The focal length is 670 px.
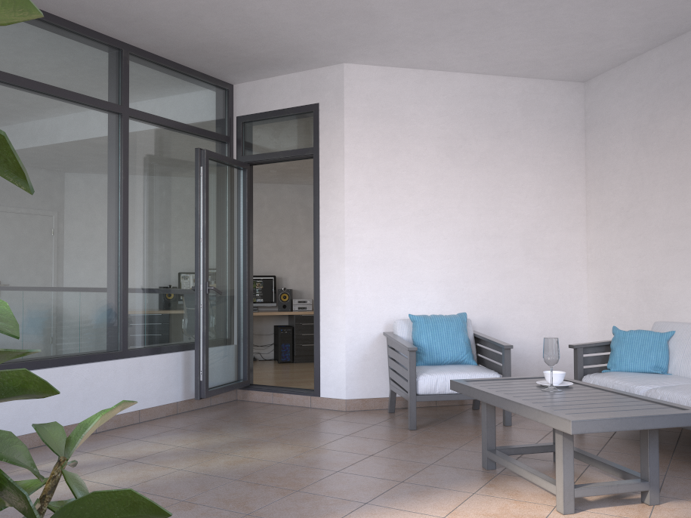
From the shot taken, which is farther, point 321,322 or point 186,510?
point 321,322

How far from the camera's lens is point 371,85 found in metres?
5.67

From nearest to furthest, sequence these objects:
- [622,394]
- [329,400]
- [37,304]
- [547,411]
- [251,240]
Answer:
1. [547,411]
2. [622,394]
3. [37,304]
4. [329,400]
5. [251,240]

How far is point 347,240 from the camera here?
5.57m

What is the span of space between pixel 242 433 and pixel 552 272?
3.11 m

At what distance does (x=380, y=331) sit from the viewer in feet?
18.4

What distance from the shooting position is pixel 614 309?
5748 mm

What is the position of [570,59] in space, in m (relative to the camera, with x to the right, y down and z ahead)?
(1.86, -1.65, 5.55)

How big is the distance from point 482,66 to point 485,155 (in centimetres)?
76

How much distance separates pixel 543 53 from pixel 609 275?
1.97 m

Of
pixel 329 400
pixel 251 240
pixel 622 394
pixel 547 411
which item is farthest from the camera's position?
pixel 251 240

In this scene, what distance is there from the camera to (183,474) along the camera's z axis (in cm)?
371

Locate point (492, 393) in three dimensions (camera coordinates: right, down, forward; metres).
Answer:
(0.78, 0.71, 3.52)

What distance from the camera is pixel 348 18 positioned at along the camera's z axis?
4678 millimetres

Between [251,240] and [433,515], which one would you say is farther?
[251,240]

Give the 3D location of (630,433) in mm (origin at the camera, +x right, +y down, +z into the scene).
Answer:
(1985, 1216, 4640)

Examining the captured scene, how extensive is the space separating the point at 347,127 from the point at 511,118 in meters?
1.52

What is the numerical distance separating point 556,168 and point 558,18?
170 centimetres

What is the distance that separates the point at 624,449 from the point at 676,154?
2.29m

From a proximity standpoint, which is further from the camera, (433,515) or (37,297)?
(37,297)

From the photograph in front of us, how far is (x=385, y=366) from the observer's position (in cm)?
561

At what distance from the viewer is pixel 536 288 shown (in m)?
5.99

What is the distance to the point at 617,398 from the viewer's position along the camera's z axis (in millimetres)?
3373
